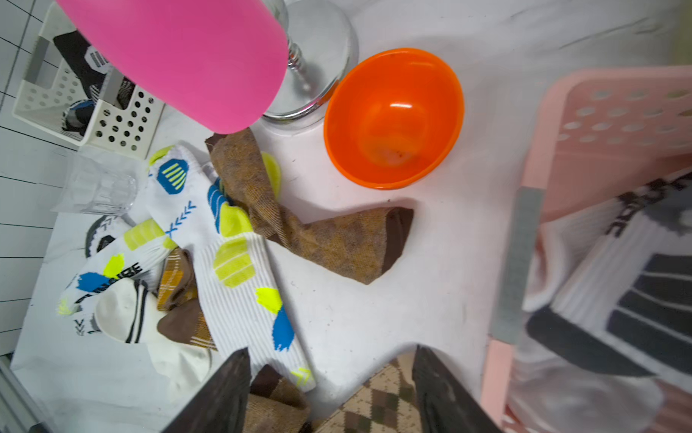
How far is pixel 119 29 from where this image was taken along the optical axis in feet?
0.344

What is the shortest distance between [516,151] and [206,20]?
242mm

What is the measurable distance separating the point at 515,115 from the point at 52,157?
0.805m

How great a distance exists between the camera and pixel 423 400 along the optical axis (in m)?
0.089

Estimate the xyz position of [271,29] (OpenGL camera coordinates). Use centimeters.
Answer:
(-4.5, 10.4, -15.0)

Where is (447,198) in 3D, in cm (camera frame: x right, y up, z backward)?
(9.2, 1.5, -24.0)

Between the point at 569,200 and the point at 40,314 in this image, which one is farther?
the point at 40,314

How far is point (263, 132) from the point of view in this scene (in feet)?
1.063

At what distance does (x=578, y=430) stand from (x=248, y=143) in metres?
0.354

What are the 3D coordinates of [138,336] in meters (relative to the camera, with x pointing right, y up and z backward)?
(-0.259, -0.139, -0.298)

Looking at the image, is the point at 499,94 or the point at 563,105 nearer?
the point at 563,105

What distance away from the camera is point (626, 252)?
164 millimetres

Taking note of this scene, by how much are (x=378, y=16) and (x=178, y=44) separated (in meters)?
0.255

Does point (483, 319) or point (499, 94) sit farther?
point (499, 94)

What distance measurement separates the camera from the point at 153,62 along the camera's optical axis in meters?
0.118

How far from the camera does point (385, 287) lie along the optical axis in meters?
0.245

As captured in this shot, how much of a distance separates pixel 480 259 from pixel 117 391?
49.3 cm

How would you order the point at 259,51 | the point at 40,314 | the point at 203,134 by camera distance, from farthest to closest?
the point at 40,314, the point at 203,134, the point at 259,51

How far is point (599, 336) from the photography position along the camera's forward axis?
149 mm

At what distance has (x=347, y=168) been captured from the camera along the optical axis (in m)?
0.218

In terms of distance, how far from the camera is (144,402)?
1.040 feet

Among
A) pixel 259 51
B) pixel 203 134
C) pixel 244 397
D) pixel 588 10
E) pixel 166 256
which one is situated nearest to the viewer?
pixel 244 397

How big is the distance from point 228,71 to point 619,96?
0.219 metres
